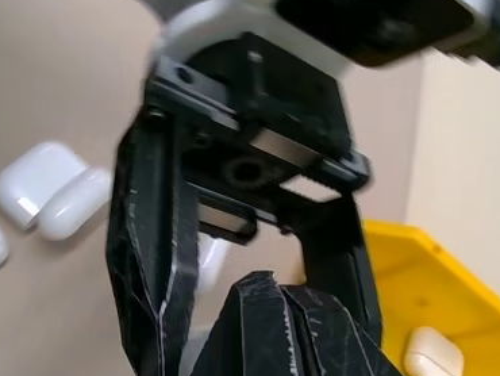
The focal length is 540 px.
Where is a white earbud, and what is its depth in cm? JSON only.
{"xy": [87, 194], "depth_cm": 29.2}
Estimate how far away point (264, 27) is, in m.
0.14
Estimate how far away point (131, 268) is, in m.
0.12
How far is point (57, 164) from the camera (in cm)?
29.4
